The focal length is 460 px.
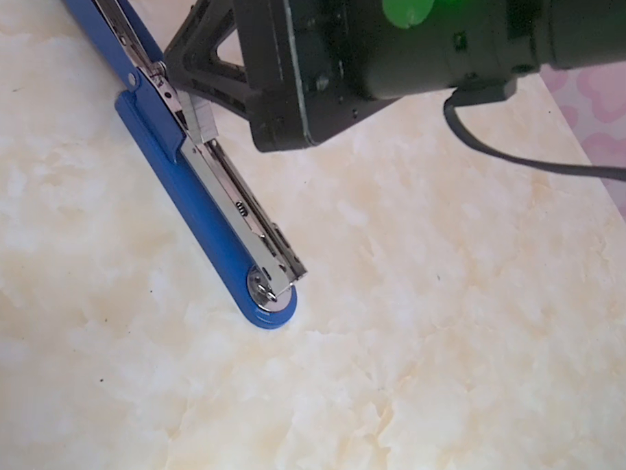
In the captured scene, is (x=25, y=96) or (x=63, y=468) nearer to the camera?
(x=63, y=468)

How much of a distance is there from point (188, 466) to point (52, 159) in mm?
161

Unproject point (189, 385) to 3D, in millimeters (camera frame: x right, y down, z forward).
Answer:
(-63, 71, 219)

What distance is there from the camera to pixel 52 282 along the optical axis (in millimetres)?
203

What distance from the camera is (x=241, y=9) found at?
146 mm

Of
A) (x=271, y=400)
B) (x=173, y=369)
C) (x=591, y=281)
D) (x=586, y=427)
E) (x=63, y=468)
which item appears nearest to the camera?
(x=63, y=468)

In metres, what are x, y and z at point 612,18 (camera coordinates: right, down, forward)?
(0.068, -0.046, 0.127)

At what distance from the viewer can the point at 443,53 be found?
5.82 inches

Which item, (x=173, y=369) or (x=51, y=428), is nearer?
(x=51, y=428)

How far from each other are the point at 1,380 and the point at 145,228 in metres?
0.100

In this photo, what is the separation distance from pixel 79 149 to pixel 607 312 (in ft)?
1.539

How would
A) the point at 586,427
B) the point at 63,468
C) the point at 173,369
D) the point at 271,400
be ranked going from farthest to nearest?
the point at 586,427, the point at 271,400, the point at 173,369, the point at 63,468

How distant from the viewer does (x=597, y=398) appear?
1.321 feet

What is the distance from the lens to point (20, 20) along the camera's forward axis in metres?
0.254

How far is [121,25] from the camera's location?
258mm

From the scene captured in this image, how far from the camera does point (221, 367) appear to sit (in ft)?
0.762

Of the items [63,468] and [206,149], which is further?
[206,149]

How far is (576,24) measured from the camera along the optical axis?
0.131 metres

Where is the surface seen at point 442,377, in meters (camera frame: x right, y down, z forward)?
(0.085, 0.091, 0.317)

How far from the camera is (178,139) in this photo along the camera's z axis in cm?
25.0

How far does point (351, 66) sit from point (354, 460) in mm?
192

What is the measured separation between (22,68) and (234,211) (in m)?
0.135

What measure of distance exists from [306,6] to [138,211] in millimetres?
144
